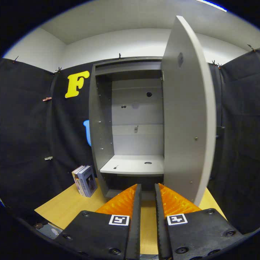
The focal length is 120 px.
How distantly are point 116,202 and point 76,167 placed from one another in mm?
1241

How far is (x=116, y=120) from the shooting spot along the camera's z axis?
812 mm

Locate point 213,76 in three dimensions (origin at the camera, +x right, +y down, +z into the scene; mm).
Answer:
(870, -695, 920)

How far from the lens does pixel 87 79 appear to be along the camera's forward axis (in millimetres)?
1048

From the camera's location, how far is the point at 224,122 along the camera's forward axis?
0.930m

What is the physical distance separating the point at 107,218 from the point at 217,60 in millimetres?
1688

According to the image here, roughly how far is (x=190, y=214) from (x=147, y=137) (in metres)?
0.734

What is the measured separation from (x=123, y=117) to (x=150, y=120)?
190 mm

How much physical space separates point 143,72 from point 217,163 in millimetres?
1229

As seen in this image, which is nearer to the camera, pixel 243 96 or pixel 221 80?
pixel 243 96

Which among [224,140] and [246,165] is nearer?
[246,165]

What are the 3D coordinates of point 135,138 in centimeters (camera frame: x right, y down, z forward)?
(3.7, 6.3, 80.1)

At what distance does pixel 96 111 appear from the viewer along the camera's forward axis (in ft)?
1.929

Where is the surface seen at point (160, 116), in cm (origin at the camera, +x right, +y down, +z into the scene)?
(20.3, -10.2, 76.3)

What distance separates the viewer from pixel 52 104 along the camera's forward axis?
1077mm

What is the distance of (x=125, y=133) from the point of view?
811 millimetres

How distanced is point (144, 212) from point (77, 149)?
0.870 m

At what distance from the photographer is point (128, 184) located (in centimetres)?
71.8

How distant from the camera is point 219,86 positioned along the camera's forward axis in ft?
3.014

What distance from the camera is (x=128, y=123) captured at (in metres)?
0.802

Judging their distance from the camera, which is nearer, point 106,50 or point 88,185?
point 88,185
